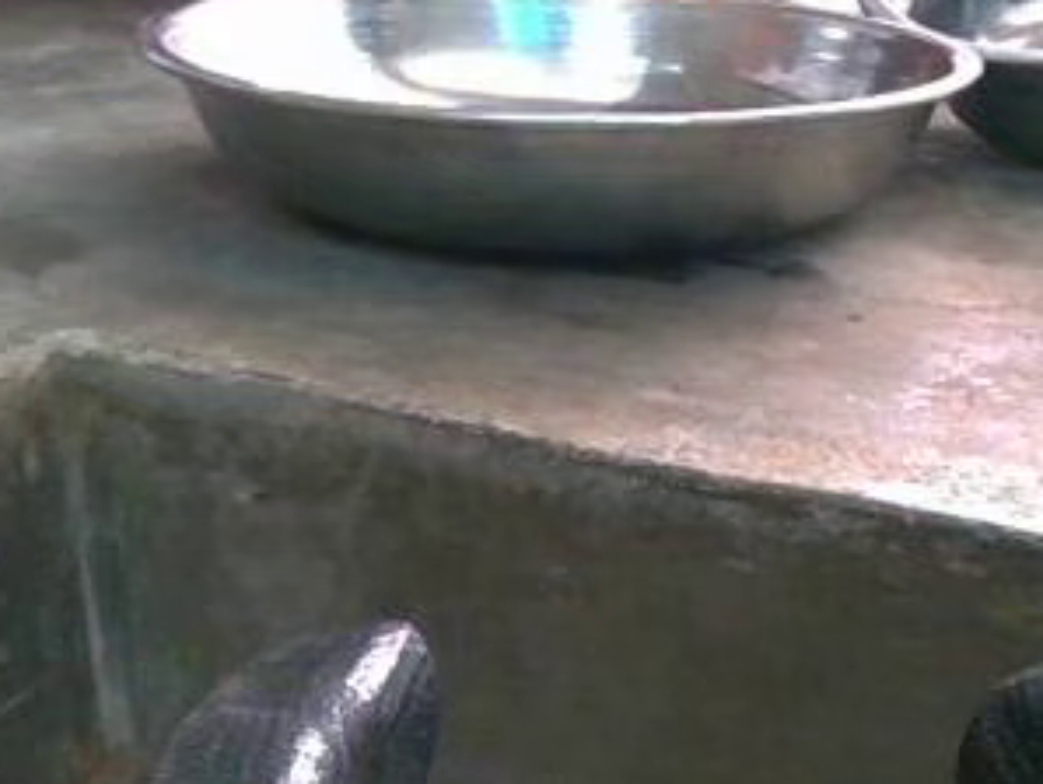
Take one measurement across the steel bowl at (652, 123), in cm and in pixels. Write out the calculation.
Actual size ≈ 12.6 cm
Endpoints: (197, 103), (914, 136)
Size in pixels = √((914 - 197)² + (136 - 103)²) = 718 px
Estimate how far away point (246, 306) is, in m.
0.228
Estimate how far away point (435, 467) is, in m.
0.195
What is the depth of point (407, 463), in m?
0.196
